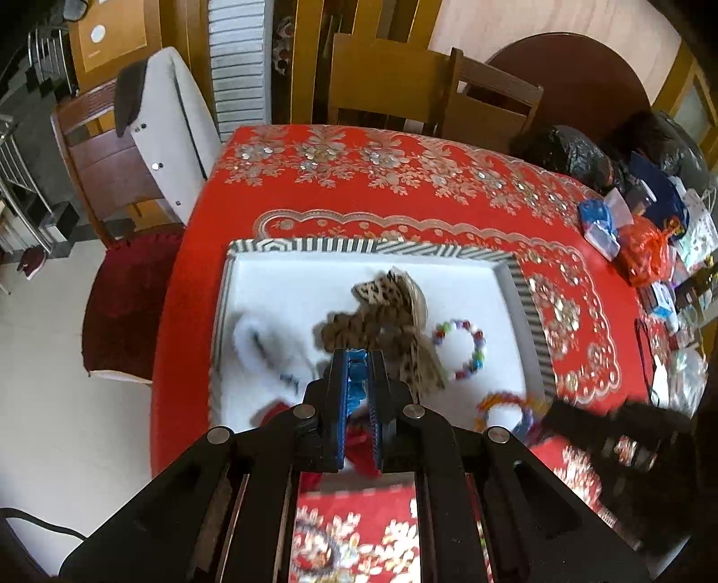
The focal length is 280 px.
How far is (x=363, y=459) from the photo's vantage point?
0.626ft

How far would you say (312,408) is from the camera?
0.08 m

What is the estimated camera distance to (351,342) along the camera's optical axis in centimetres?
23.8

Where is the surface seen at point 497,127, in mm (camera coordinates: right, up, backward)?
(499, 585, -751)

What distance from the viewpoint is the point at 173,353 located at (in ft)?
0.74

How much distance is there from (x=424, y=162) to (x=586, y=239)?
392 mm

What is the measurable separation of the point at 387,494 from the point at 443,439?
194mm

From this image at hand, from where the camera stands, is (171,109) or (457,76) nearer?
(171,109)

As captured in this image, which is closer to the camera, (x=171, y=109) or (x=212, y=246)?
(x=212, y=246)

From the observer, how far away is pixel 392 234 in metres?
0.34

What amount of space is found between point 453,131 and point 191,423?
97.8 cm

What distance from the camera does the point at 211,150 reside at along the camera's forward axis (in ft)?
1.92

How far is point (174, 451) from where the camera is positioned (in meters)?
0.18

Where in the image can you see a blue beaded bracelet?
(357, 372)

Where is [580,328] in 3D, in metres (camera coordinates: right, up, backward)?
(0.344, -0.053, -0.320)

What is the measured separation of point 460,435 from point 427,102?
0.96 metres

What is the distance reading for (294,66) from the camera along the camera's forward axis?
0.66 metres

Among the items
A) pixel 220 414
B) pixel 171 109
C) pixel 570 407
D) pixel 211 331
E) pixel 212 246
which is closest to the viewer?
pixel 570 407
